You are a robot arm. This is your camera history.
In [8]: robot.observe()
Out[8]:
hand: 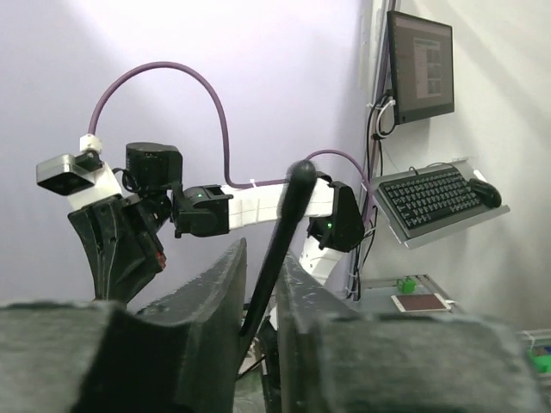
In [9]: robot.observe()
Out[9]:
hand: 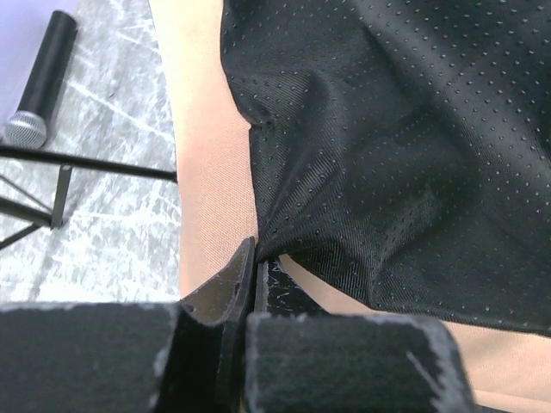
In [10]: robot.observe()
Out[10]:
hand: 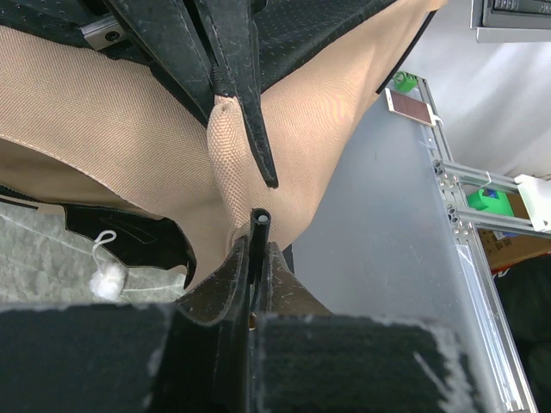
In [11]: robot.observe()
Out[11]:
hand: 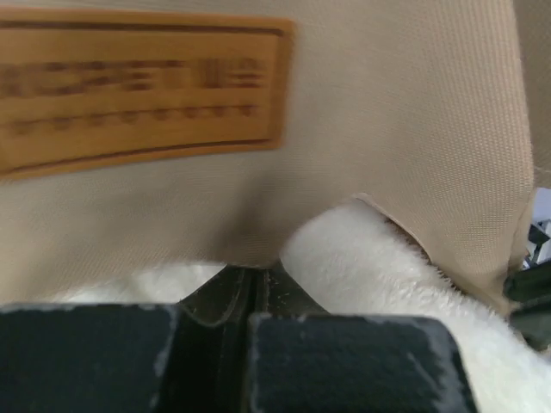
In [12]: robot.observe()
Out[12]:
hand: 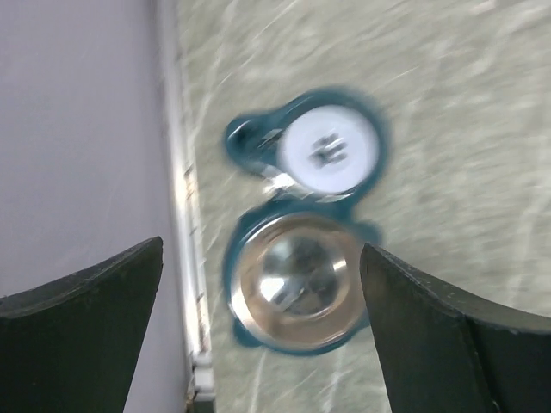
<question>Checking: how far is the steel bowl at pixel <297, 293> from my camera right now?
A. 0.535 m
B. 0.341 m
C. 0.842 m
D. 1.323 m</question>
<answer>B</answer>
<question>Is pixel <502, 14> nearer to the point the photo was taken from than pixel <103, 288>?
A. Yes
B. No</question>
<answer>B</answer>
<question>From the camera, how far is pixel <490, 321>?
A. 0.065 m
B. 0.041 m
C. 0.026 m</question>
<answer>A</answer>
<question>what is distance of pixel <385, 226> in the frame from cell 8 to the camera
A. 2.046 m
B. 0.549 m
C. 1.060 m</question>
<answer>C</answer>
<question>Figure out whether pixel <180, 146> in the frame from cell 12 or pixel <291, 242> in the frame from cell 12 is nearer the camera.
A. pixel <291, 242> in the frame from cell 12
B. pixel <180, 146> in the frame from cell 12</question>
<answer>A</answer>
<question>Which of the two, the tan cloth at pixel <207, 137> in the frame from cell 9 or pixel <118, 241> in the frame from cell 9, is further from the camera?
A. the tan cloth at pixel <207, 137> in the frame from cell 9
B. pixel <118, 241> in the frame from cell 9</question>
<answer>B</answer>
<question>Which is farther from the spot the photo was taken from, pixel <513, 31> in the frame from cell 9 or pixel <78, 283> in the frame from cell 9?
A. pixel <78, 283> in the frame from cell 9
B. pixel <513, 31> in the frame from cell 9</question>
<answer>A</answer>
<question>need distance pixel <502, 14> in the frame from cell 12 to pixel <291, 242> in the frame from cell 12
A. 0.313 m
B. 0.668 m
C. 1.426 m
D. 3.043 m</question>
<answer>A</answer>
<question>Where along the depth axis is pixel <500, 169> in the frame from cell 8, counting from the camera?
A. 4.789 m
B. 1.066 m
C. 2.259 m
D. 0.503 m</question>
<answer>B</answer>
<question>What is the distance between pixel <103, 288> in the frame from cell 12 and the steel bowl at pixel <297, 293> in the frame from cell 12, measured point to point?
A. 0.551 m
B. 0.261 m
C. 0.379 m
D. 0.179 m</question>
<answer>B</answer>
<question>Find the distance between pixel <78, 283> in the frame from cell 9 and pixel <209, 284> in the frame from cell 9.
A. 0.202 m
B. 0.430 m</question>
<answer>B</answer>
